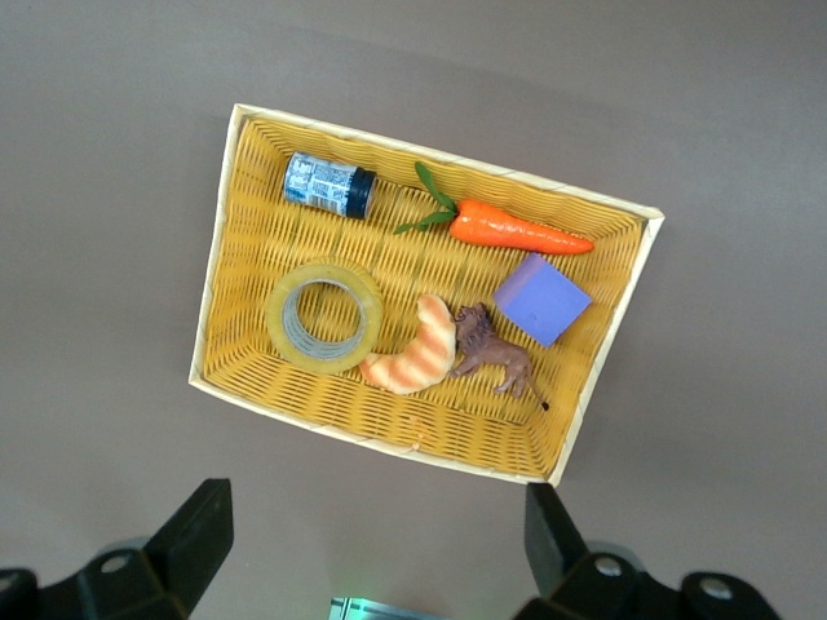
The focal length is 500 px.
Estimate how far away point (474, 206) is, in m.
0.47
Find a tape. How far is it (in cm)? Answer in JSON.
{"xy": [319, 355], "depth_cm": 50.8}
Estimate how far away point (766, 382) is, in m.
0.53
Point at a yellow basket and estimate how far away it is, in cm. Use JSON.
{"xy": [455, 425], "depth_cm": 53.3}
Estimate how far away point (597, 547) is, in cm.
58.3
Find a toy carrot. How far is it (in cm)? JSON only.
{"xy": [478, 222], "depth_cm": 47.2}
